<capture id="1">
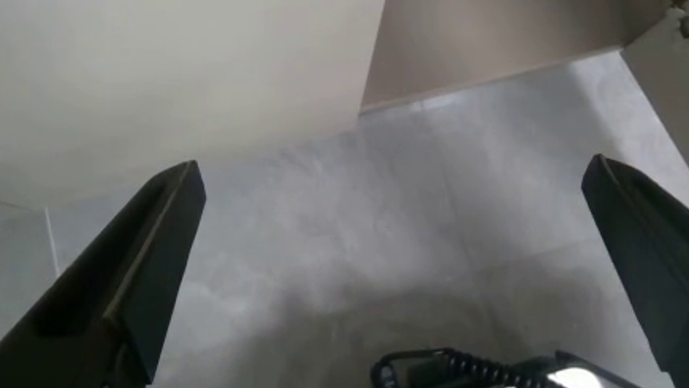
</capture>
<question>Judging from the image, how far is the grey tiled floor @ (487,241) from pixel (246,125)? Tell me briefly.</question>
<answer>Roughly 15.8 in.</answer>
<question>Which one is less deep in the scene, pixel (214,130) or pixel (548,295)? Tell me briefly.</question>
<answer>That's pixel (214,130).</answer>
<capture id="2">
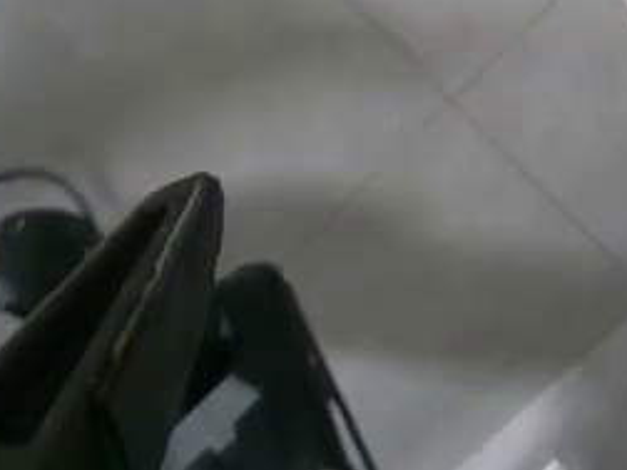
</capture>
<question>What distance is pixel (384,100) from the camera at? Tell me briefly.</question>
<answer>About 27.3 in.</answer>
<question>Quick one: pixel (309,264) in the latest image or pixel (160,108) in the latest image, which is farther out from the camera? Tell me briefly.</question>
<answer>Pixel (309,264) in the latest image is deeper.</answer>
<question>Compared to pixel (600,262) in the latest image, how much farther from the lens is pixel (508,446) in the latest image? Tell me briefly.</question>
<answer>Something like 6.2 in.</answer>
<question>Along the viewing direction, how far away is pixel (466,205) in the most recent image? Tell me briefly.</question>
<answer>I'd say 30.4 in.</answer>
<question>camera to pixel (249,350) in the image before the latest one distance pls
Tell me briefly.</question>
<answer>Approximately 27.9 in.</answer>
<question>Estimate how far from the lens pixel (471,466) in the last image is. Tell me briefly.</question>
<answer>Somewhere near 39.7 in.</answer>
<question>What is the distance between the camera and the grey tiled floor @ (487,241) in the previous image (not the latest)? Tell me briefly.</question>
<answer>The depth is 30.0 in.</answer>
